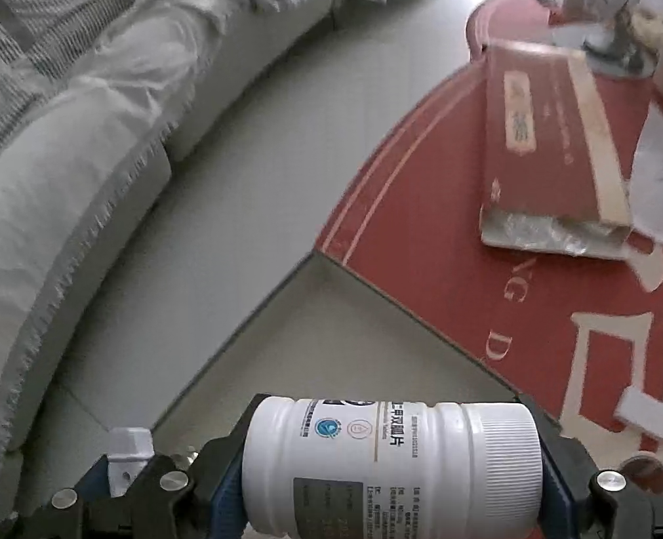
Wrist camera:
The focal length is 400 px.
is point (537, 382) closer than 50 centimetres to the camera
yes
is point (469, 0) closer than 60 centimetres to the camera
no
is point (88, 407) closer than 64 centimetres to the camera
no
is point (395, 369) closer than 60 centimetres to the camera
yes
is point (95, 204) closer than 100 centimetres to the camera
yes
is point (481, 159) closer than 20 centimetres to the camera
no
